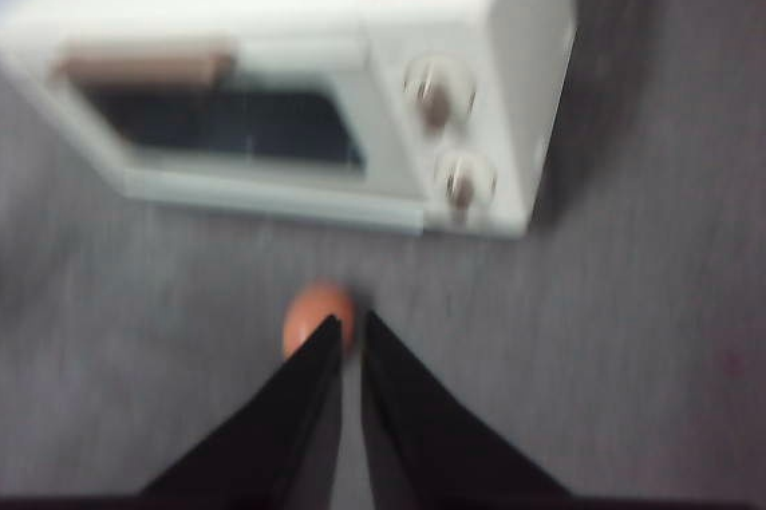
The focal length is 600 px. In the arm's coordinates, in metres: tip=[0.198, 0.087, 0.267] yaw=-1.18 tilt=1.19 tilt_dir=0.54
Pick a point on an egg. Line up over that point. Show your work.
Egg: at (310, 313)
Where the gripper would land: below the image
Offset right in the image ~ -0.098 m
Offset up in the image ~ 0.150 m
Image right, in the arm's axes = (cos(yaw), sin(yaw)) = (cos(-1.18), sin(-1.18)) = (0.381, -0.925)
Image up, in the arm's axes = (-sin(yaw), cos(yaw)) = (0.925, 0.381)
Move = offset right * image right + offset up * image up = -0.098 * (0.381, -0.925) + 0.150 * (0.925, 0.381) = (0.101, 0.148) m
Goal = tip + move = (0.198, 0.087) + (0.101, 0.148) = (0.299, 0.235) m
Length of the move = sqrt(0.101**2 + 0.148**2) = 0.179 m
Lined up before moving (within 0.02 m)? 0.179 >= 0.02, so no
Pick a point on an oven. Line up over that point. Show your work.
Oven: at (310, 68)
Where the gripper would land: below the image
Offset right in the image ~ -0.048 m
Offset up in the image ~ 0.217 m
Image right, in the arm's axes = (cos(yaw), sin(yaw)) = (cos(-1.18), sin(-1.18)) = (0.381, -0.925)
Image up, in the arm's axes = (-sin(yaw), cos(yaw)) = (0.925, 0.381)
Move = offset right * image right + offset up * image up = -0.048 * (0.381, -0.925) + 0.217 * (0.925, 0.381) = (0.182, 0.127) m
Goal = tip + move = (0.198, 0.087) + (0.182, 0.127) = (0.380, 0.214) m
Length of the move = sqrt(0.182**2 + 0.127**2) = 0.222 m
Lined up before moving (within 0.02 m)? 0.222 >= 0.02, so no
